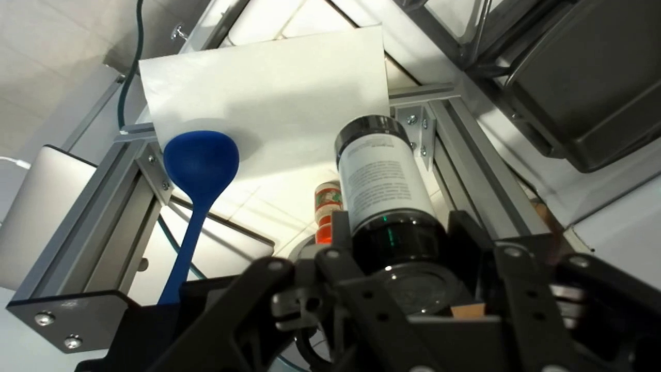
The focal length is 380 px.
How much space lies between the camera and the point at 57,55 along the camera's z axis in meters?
1.37

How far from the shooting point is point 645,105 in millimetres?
484

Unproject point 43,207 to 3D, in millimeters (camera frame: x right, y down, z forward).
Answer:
(-400, 28, 524)

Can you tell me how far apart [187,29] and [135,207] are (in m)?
0.27

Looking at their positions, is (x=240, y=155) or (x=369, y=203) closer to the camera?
(x=369, y=203)

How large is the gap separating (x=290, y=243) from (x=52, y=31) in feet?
4.22

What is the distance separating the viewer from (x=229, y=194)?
23.20 inches

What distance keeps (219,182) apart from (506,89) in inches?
13.58

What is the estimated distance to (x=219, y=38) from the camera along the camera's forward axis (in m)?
0.47

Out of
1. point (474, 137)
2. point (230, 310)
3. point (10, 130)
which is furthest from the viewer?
point (10, 130)

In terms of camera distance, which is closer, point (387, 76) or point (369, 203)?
point (369, 203)

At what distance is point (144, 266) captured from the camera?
61.0cm

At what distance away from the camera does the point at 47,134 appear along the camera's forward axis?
1442 mm

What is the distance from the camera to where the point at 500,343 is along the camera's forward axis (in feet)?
0.29

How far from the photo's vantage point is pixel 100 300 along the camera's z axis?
294mm

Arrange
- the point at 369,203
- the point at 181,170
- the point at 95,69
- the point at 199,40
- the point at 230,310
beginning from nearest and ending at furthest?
the point at 230,310
the point at 369,203
the point at 181,170
the point at 199,40
the point at 95,69

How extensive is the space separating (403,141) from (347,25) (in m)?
0.28

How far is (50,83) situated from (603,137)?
1.74 meters

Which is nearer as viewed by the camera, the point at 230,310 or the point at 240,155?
the point at 230,310

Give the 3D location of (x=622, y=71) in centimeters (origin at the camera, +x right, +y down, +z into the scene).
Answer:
(36.3, -14.6, 47.5)

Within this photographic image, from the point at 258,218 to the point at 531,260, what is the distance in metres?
0.54

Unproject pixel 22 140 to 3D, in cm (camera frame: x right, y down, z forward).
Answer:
(-128.9, -19.9, 157.8)

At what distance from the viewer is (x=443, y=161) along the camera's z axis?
0.42m
